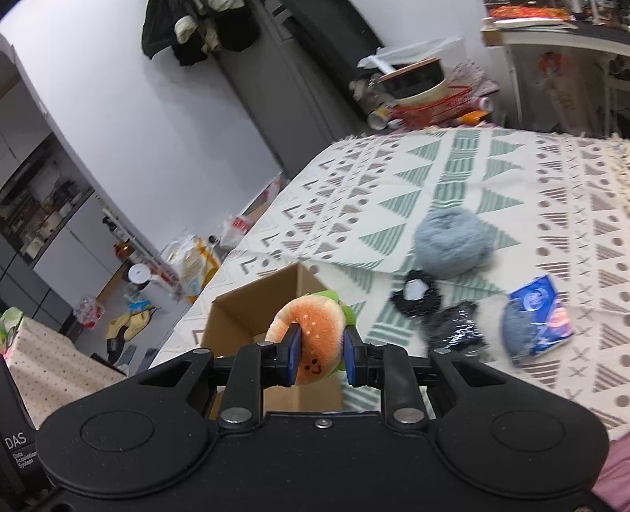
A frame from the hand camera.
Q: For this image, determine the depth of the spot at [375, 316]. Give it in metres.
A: 0.36 metres, roughly.
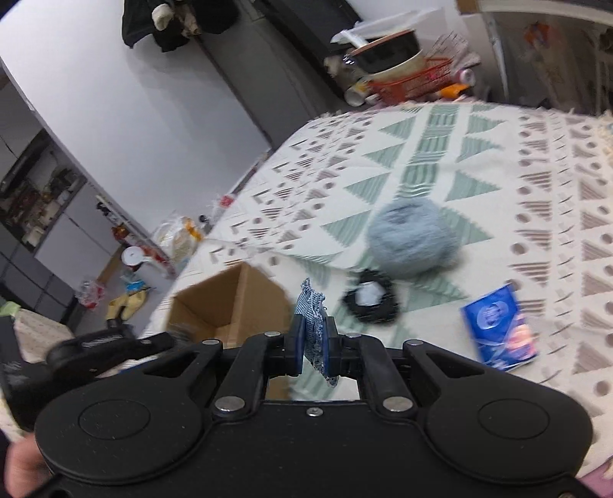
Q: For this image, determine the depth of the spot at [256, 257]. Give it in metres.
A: 0.46 metres, roughly.
